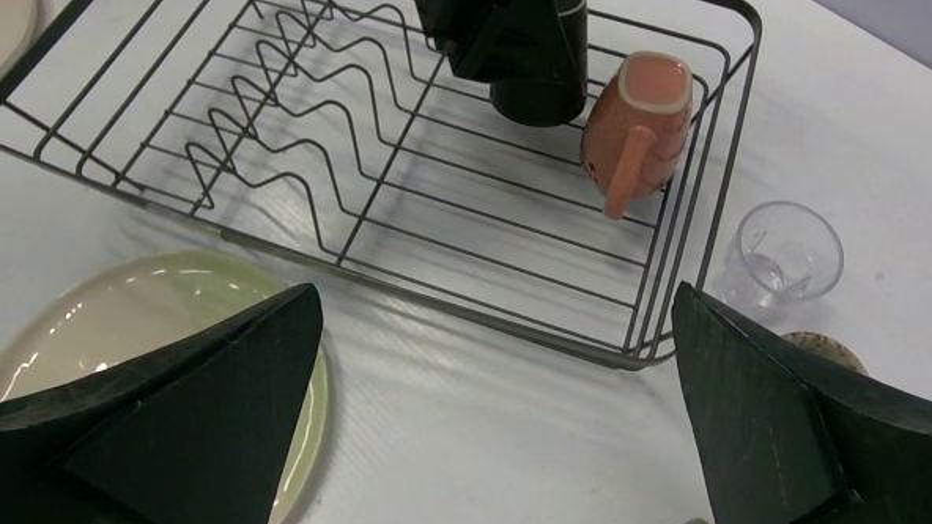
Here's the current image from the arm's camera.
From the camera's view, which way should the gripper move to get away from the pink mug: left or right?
left

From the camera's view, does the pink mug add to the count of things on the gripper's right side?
yes

